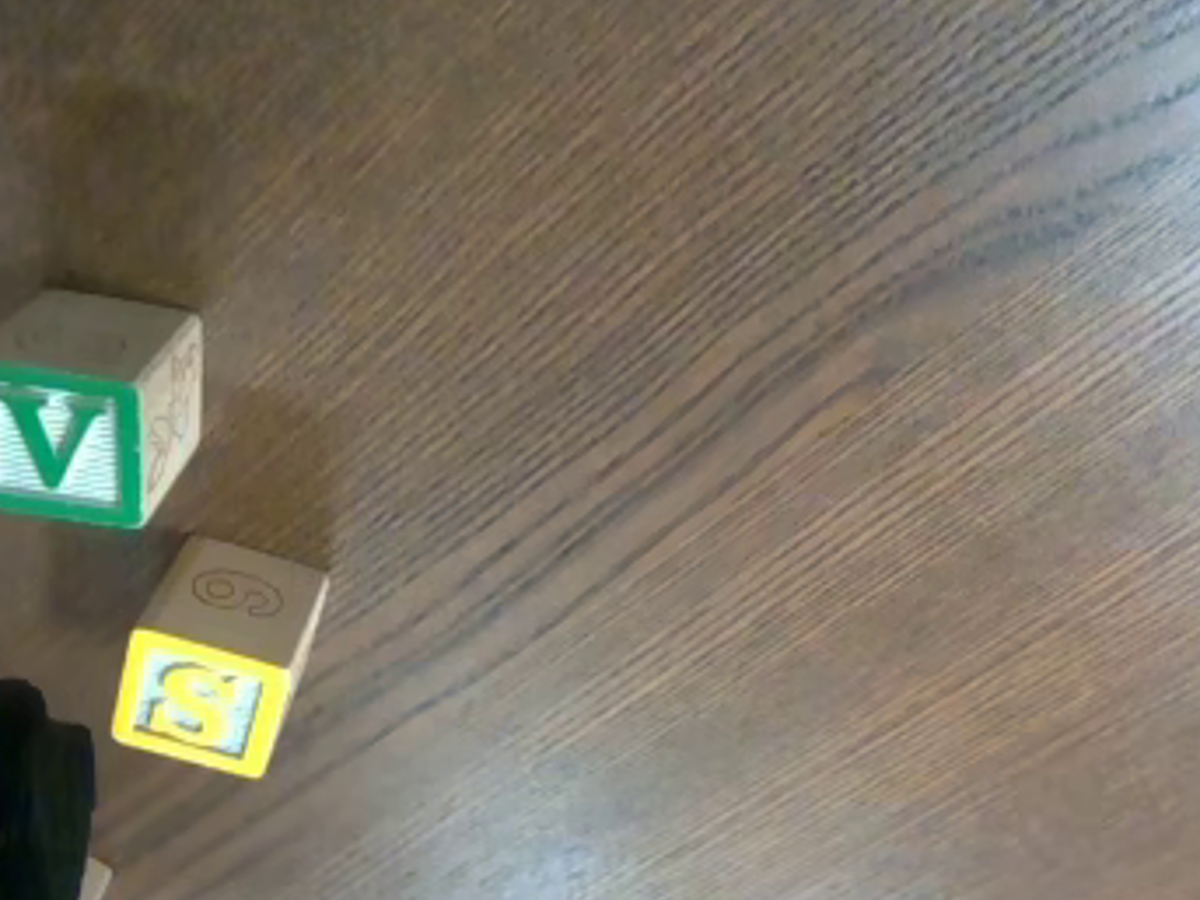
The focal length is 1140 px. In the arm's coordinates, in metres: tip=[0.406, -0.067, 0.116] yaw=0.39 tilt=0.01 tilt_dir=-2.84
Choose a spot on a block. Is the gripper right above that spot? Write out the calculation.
Block: at (85, 369)
Where the gripper would land: (628, 248)
Error right in the image ≈ -0.091 m
Error up in the image ≈ -0.013 m
Image right, in the arm's axes = (cos(yaw), sin(yaw)) = (cos(0.39), sin(0.39)) = (0.925, 0.380)
Image up, in the arm's axes = (-sin(yaw), cos(yaw)) = (-0.380, 0.925)
Move = error right × image right + error up × image up = -0.091 × (0.925, 0.380) + (-0.013) × (-0.380, 0.925) = (-0.079, -0.047) m
Goal = tip + move = (0.406, -0.067) + (-0.079, -0.047) = (0.327, -0.114) m
Distance to move = √((-0.079)² + (-0.047)²) = 0.092 m
Lined up (within 0.02 m)? 0.092 ≥ 0.02, so no
